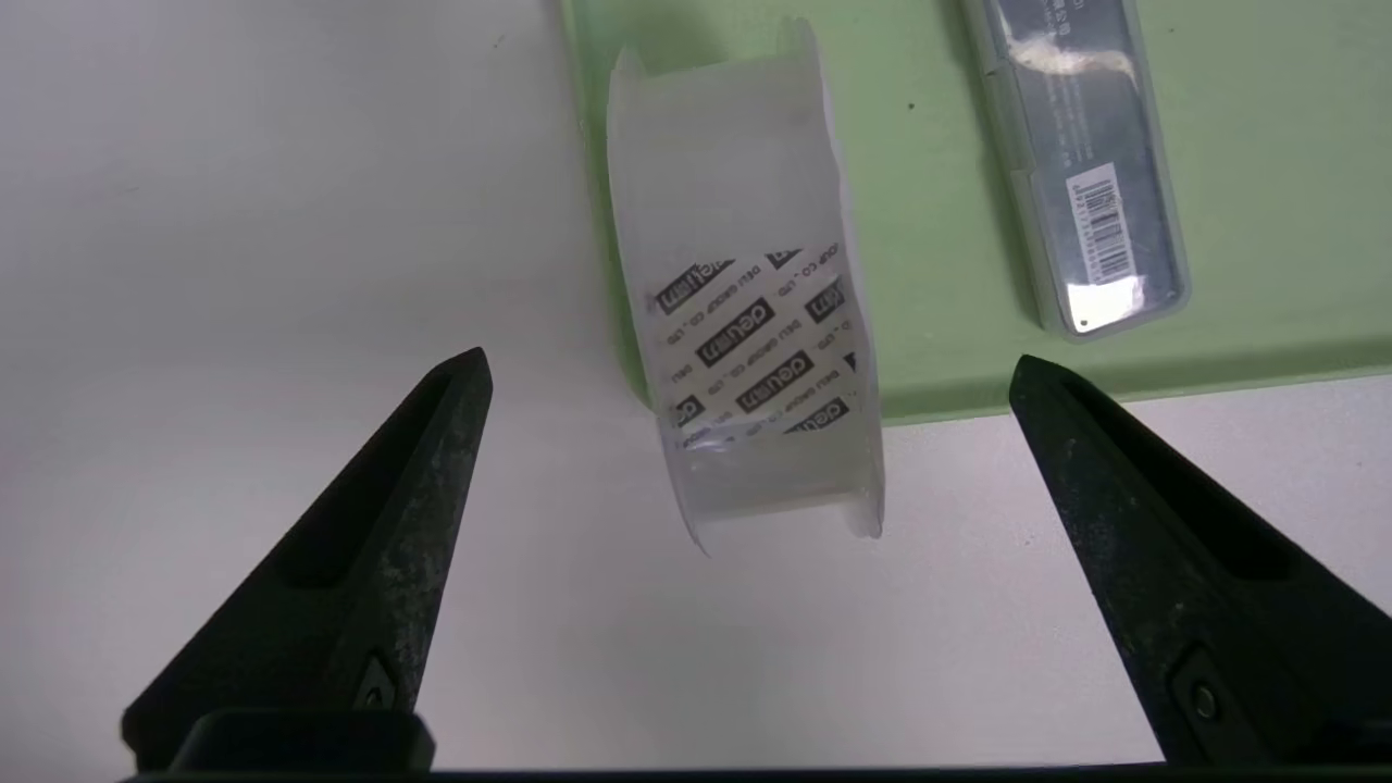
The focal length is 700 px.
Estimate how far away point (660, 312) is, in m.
0.106
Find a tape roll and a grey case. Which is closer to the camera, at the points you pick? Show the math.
Tape roll: at (752, 338), depth ≈ 10.9 cm
Grey case: at (1089, 186), depth ≈ 17.8 cm
Compare the depths: 10.9 < 17.8
Closer: tape roll
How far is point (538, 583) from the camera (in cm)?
23.5
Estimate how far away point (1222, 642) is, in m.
0.073
